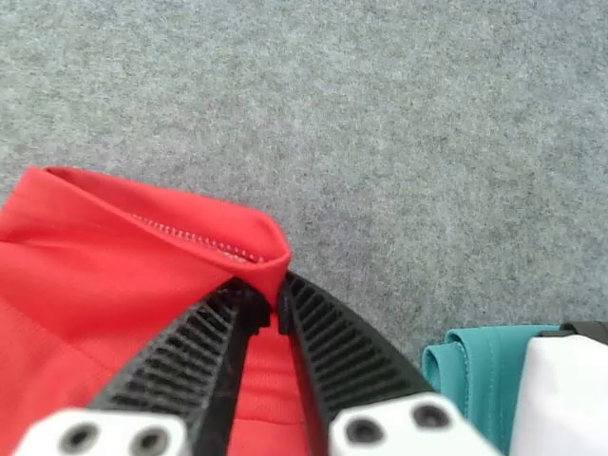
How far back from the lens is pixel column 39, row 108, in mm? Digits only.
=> 187
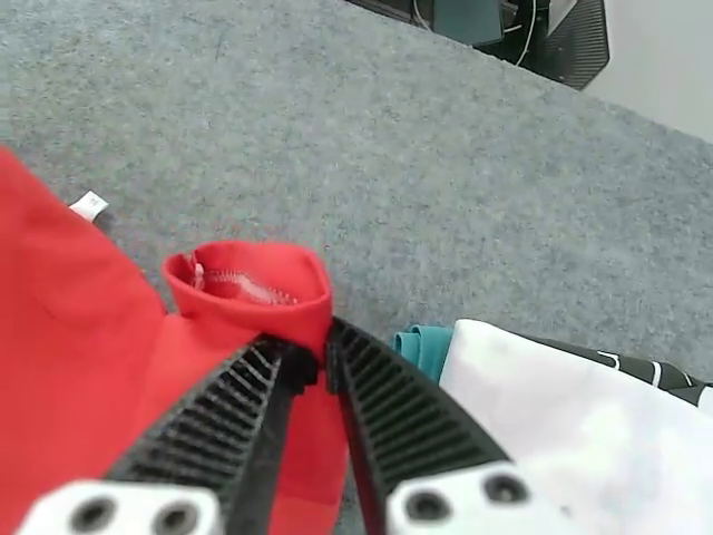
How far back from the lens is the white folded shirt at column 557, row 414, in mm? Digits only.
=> 243
